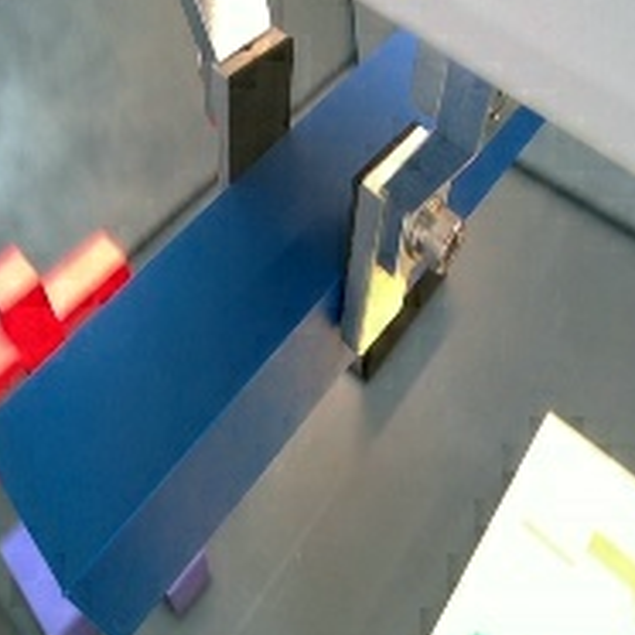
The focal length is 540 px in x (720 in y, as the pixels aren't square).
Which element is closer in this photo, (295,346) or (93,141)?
(295,346)

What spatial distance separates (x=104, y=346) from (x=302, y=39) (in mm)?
548

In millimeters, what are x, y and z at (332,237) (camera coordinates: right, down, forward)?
(4, -16, 149)

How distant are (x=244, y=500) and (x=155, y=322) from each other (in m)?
0.263

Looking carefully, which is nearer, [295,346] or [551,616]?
[295,346]

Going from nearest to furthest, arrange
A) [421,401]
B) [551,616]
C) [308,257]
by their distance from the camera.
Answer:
[308,257]
[551,616]
[421,401]

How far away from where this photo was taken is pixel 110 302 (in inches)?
5.46

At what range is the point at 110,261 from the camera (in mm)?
402

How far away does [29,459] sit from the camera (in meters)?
0.117

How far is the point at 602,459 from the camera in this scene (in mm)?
345

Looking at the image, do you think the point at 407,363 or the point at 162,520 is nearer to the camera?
the point at 162,520

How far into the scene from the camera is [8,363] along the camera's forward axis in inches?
13.90

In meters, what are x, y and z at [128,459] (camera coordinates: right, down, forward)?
(-0.043, 0.024, 0.118)

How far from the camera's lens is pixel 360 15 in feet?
2.095

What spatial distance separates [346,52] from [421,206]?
58.6cm

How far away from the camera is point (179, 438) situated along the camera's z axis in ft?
0.395

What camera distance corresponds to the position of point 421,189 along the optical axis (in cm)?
12.3

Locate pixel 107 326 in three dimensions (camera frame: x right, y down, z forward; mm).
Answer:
(-54, 2, 135)

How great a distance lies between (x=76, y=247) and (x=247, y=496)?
0.772 ft

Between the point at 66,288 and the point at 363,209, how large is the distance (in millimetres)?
328

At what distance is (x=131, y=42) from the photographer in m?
0.504

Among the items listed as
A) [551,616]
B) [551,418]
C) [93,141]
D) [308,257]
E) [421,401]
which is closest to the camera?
[308,257]

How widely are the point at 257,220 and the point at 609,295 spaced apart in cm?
43.1
